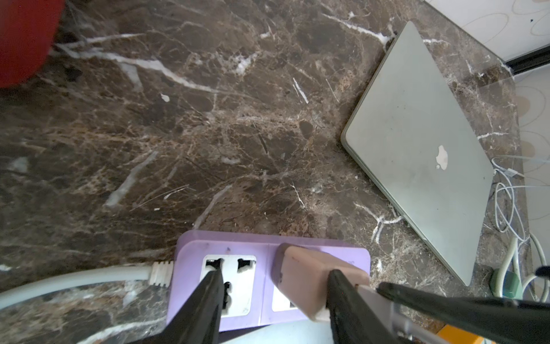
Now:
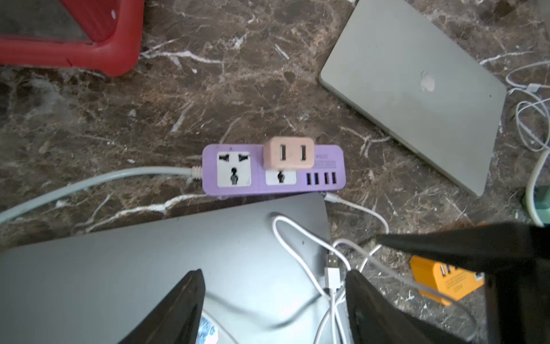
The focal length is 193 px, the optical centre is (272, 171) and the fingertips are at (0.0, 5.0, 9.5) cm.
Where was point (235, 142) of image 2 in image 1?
[221, 227]
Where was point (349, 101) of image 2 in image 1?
[370, 173]
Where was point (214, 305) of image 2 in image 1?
out of view
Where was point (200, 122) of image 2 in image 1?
[164, 190]
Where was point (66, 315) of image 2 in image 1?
out of view
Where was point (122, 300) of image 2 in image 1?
out of view
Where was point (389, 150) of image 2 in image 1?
[398, 233]
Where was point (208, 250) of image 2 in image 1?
out of view
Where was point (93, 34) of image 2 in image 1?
out of view
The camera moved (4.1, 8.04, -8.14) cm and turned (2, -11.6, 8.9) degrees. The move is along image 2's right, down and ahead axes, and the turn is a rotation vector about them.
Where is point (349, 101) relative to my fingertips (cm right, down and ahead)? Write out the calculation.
Same point in image 1: (370, 173)
Lens distortion: small
Without the rotation = (370, 173) rotated by (-2, 11.6, -8.9) degrees = (425, 160)
Parallax in x = 425 - 349 = 76 px
Pixels from centre = 425 - 272 = 153 px
Depth = (focal length * move right - pixels from centre * move ahead) / parallax = (193 * 4.1 - 153 * (-8.14)) / 76 = (791.3 - (-1245.42)) / 76 = 2036.72 / 76 = 26.8 cm
Right of the camera ≈ 10.8 cm
Down from the camera ≈ -9.2 cm
From the fingertips = (right, down, depth) - fingertips = (10.8, -9.2, 26.8) - (0.0, 5.0, 9.5) = (10.8, -14.2, 17.3) cm
Between the fingers? no
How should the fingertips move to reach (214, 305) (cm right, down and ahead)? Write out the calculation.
Same point in image 1: out of view, so can't triangulate
Depth ≈ 18.9 cm
Right of the camera ≈ -5.6 cm
Down from the camera ≈ 12.3 cm
From the fingertips = (right, down, depth) - fingertips = (-5.6, 12.3, 18.9) - (0.0, 5.0, 9.5) = (-5.6, 7.3, 9.4) cm
Between the fingers? no
